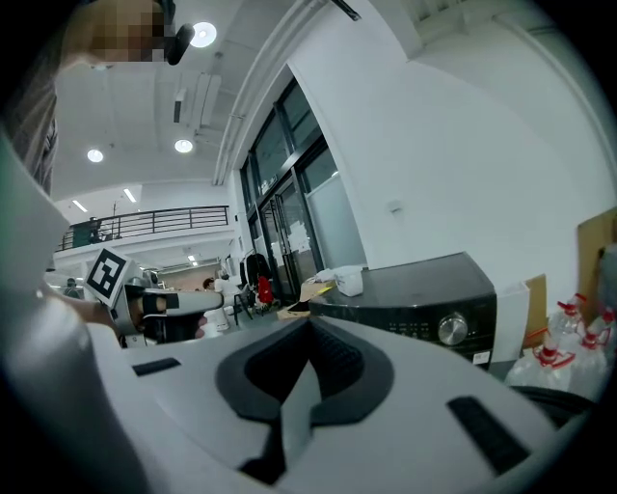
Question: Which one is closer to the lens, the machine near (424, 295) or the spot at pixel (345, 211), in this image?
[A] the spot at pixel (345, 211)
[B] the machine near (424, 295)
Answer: [B] the machine near (424, 295)

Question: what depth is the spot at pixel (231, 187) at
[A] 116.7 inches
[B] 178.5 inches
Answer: [B] 178.5 inches

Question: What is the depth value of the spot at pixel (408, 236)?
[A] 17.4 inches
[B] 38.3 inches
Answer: [B] 38.3 inches

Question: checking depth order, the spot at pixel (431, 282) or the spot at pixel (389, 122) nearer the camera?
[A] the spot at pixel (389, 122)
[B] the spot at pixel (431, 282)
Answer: [B] the spot at pixel (431, 282)

